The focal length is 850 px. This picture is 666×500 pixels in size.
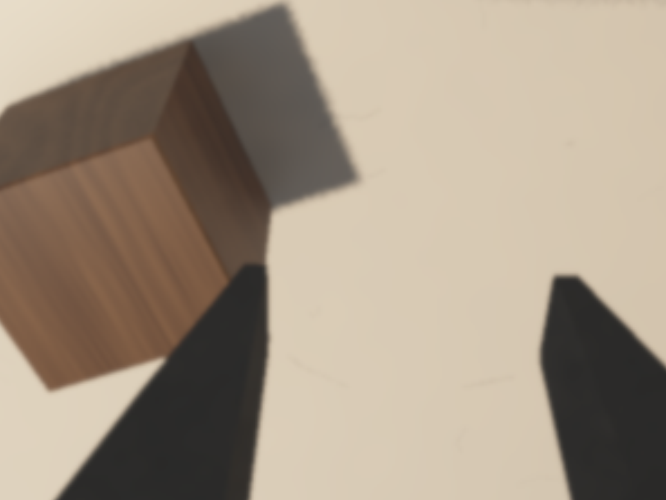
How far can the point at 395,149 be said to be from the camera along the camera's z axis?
248mm

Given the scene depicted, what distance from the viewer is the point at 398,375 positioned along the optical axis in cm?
29.9

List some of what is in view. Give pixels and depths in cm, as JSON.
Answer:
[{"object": "block", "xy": [106, 216], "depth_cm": 19.3}]

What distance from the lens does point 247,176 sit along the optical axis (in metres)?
0.242

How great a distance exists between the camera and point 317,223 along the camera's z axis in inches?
10.37
